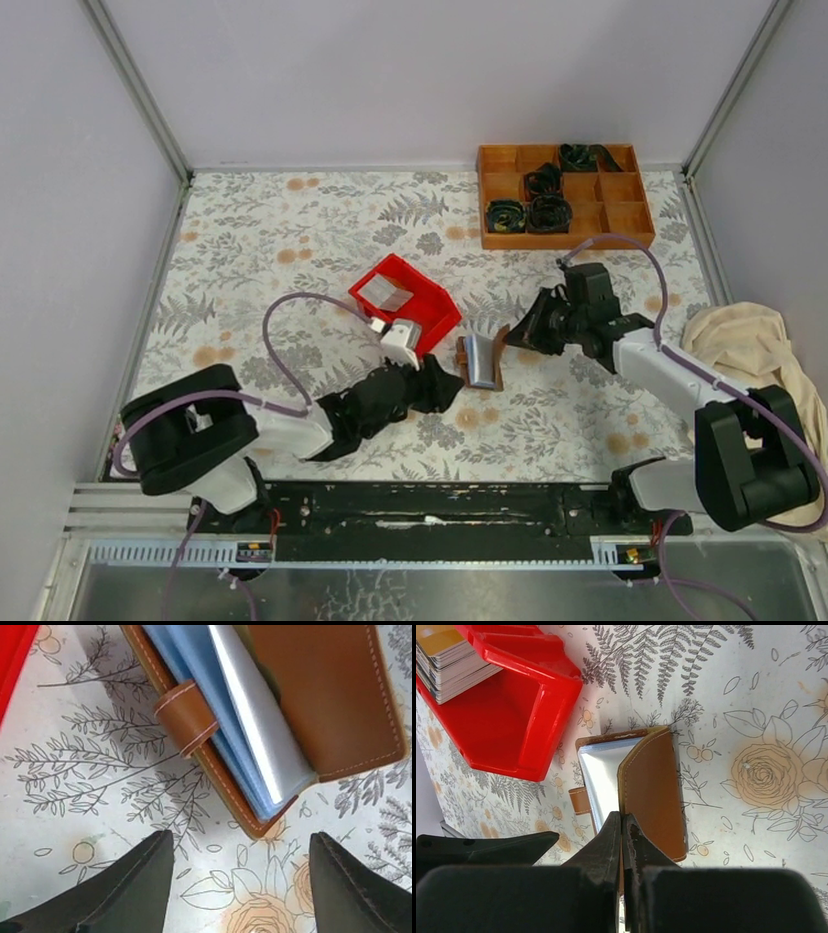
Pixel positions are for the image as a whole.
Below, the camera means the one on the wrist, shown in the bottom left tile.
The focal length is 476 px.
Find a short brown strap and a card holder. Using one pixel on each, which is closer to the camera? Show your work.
Short brown strap: pixel (185, 718), depth ≈ 17.2 cm
Card holder: pixel (331, 656), depth ≈ 19.8 cm
Compare the depths: 17.2 < 19.8
Closer: short brown strap
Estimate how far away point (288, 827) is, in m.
0.237
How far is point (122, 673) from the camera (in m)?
0.210
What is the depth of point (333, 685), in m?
0.201
